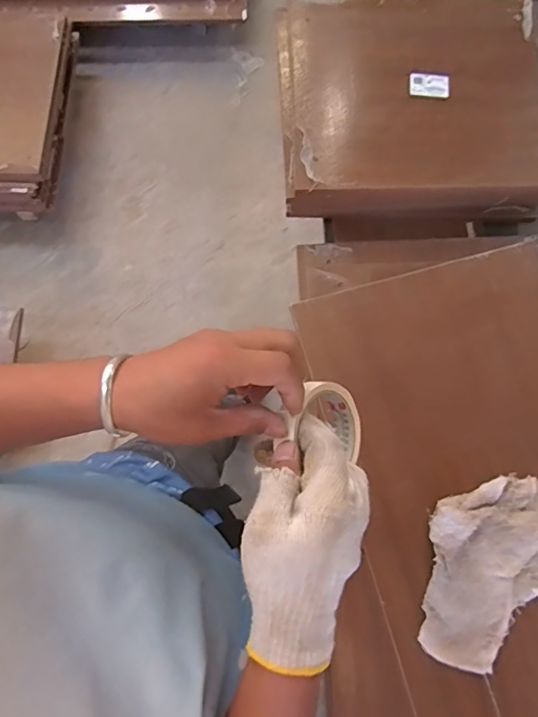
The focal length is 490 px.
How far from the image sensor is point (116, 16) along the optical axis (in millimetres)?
1588

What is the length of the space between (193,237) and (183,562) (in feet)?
4.16

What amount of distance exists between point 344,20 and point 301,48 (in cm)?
8.8

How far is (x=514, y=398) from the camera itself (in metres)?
0.65

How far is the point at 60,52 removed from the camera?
54.99 inches

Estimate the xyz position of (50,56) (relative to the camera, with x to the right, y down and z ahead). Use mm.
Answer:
(-601, -834, 1352)

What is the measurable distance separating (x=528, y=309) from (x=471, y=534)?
32.3 centimetres

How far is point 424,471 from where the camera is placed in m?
0.65

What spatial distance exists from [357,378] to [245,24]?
151.7cm

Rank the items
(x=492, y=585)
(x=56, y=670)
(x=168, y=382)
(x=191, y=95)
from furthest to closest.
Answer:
1. (x=191, y=95)
2. (x=492, y=585)
3. (x=168, y=382)
4. (x=56, y=670)

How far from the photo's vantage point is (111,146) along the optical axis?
1584 mm

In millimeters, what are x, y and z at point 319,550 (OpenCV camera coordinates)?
(31, 118, 306)

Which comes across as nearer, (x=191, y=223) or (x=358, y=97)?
(x=358, y=97)

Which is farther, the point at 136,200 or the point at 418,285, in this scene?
the point at 136,200

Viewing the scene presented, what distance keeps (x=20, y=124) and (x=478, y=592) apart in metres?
1.49

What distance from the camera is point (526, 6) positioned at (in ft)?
2.54

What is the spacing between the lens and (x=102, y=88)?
1.63 meters

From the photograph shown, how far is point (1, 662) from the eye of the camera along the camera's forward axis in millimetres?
224

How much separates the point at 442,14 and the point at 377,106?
211 millimetres

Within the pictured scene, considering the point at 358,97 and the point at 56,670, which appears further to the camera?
the point at 358,97

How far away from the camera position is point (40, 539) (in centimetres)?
29.7

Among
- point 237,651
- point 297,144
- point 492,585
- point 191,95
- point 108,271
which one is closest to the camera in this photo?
point 237,651

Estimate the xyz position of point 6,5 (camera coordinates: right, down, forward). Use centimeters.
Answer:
(-82.2, -110.9, 153.9)
